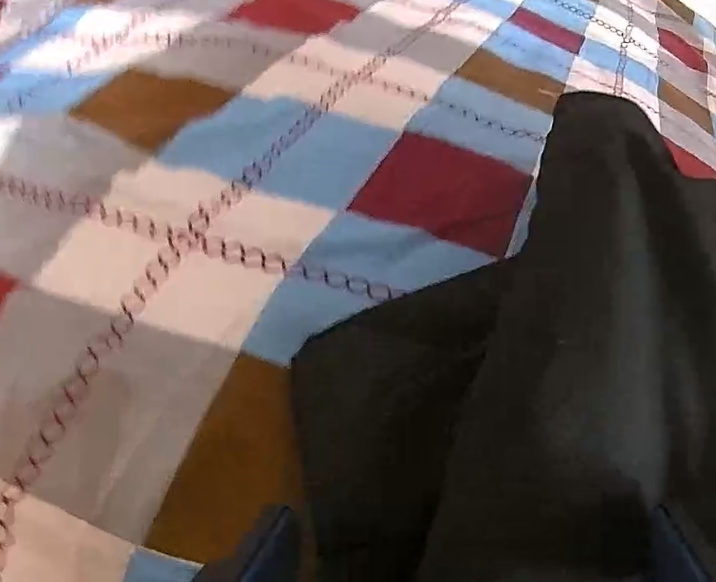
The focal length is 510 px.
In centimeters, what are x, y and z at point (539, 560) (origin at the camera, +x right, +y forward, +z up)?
(3.4, 8.5, -5.2)

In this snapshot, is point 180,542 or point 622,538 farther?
point 180,542

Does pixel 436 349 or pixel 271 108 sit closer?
pixel 436 349

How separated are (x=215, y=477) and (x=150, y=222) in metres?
0.10

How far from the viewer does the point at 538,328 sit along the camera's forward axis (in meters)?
0.12

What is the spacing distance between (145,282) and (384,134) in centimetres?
13.9

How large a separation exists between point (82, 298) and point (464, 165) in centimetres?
18.5

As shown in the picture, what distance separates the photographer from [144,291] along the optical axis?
166mm

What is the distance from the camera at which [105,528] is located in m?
0.12

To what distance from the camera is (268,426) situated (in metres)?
0.15

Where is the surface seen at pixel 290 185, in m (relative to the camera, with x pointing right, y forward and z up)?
(-0.029, 0.213, 0.045)

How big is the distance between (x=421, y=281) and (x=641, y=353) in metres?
0.10

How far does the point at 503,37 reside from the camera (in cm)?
37.2

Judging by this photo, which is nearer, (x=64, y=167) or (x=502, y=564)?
(x=502, y=564)

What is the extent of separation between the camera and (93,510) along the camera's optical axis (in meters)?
0.12

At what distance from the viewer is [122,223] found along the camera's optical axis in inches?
7.14

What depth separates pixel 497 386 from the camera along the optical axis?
11.3 cm
